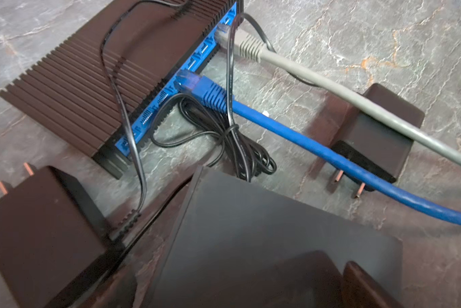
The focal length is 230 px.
**Question:** Where, left or right, would the switch at 74,78 be in a top-bottom flipped copy of the picture?
Options: left | right
**Answer:** left

**Question:** If a horizontal line swept up the image from its bottom edge, which would it touch first, the black adapter at 38,243 or the switch at 74,78?
Options: the black adapter | the switch
**Answer:** the black adapter

